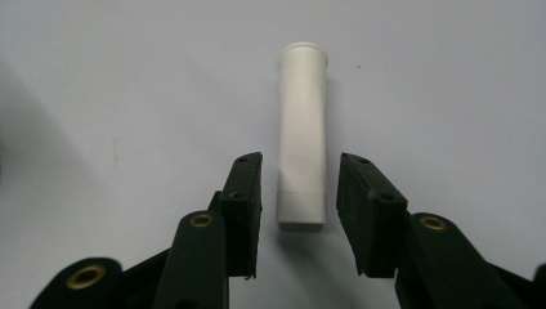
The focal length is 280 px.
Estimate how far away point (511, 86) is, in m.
0.154
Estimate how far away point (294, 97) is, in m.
0.118
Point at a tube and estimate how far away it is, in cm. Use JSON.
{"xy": [300, 135], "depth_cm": 9.9}
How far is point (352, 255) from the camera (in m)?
0.118
